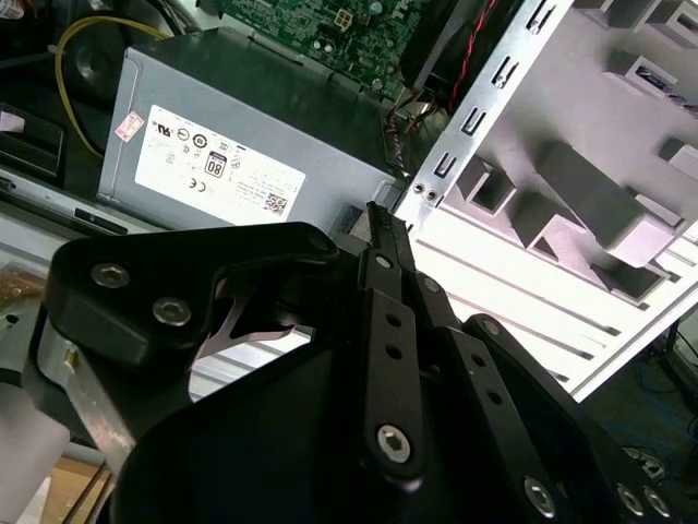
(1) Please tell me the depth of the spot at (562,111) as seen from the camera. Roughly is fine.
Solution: approximately 0.34 metres
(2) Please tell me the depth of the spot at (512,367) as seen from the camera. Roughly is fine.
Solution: approximately 0.10 metres
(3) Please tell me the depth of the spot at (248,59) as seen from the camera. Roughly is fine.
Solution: approximately 0.26 metres
